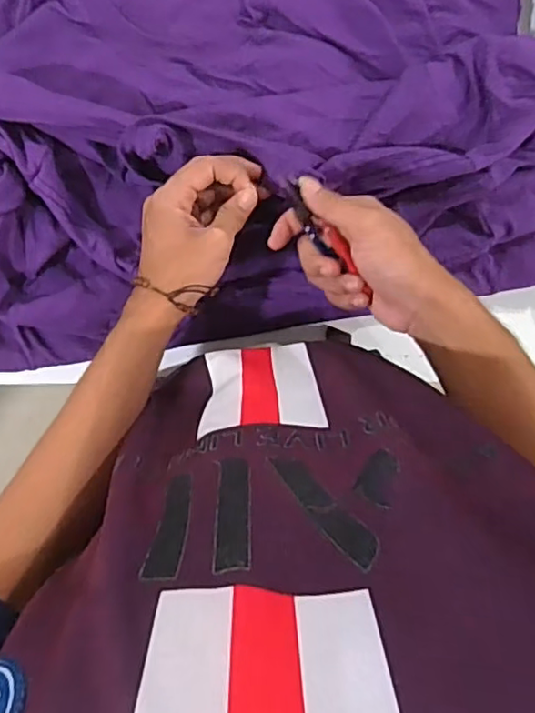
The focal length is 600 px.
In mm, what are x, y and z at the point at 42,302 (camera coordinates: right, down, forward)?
(-196, -48, 509)

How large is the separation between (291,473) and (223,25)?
15.84 inches

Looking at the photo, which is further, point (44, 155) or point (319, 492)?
point (44, 155)

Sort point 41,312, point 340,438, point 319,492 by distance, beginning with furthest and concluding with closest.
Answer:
point 41,312
point 340,438
point 319,492

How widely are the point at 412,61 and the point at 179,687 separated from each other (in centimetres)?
50.1

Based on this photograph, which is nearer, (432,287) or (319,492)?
(319,492)

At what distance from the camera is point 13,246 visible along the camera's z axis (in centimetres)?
48.4

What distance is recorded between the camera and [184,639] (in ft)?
0.741

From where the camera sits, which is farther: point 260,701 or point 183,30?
point 183,30

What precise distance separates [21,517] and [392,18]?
1.642 feet

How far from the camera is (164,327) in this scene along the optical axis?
440 millimetres

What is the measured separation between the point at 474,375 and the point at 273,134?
259mm

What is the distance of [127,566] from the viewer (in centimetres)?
26.7

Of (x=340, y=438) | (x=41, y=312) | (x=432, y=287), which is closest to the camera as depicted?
(x=340, y=438)

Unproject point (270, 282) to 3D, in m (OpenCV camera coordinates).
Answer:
(0.002, -0.068, 0.542)

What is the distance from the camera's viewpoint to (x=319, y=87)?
0.522 metres

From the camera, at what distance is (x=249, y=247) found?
532 mm

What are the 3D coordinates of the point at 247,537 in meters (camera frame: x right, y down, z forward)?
(-0.010, 0.075, 0.273)

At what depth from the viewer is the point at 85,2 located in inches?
18.87

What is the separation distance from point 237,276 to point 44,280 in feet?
0.561

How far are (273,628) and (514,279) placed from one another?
0.438 meters

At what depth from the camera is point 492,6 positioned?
512mm

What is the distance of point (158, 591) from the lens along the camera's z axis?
249 millimetres
